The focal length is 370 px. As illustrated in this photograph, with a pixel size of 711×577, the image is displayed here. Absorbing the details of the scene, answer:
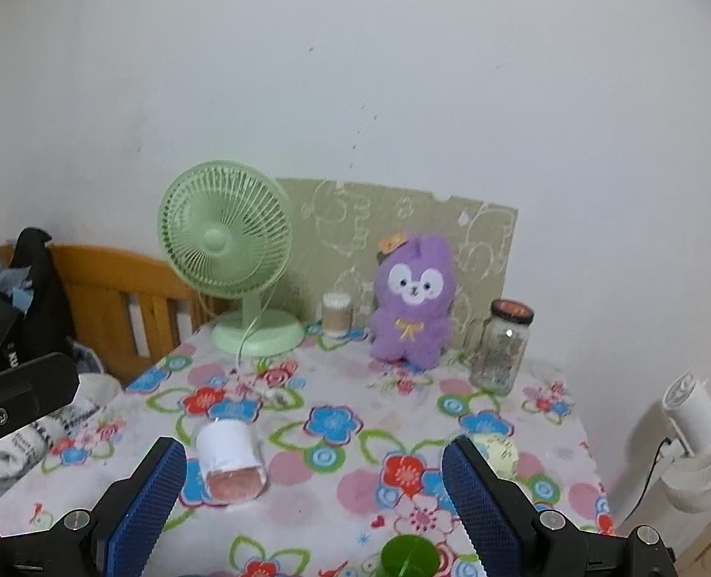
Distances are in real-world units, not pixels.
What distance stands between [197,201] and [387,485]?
0.454 metres

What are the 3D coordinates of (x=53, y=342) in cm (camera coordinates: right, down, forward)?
(-82.5, 11.8, 77.2)

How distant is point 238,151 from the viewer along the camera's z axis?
67.7 centimetres

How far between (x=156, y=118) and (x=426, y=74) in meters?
0.561

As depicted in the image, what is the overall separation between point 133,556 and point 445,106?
26.82 inches

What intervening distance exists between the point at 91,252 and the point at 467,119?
89.9cm

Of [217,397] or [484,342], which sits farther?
[484,342]

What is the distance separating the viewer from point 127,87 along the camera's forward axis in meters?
0.666

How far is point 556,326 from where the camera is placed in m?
0.654

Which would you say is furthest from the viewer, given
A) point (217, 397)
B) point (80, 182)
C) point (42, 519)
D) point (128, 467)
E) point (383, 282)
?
point (80, 182)

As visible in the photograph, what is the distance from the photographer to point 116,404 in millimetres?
442

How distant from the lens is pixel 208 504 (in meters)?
0.318

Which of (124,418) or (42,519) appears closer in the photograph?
(42,519)

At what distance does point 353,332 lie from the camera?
0.729m

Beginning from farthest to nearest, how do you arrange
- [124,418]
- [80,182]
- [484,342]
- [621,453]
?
[80,182]
[621,453]
[484,342]
[124,418]

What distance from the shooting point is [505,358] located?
538 millimetres

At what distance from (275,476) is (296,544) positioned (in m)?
0.094

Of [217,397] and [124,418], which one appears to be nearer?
[124,418]

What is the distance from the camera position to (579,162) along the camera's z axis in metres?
0.558

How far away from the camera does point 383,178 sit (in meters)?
0.646

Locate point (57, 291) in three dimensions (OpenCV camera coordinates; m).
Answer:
(-0.818, -0.024, 0.797)

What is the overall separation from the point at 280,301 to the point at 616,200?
705 mm

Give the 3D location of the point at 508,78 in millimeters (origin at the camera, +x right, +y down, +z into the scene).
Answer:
(274, -375, 540)
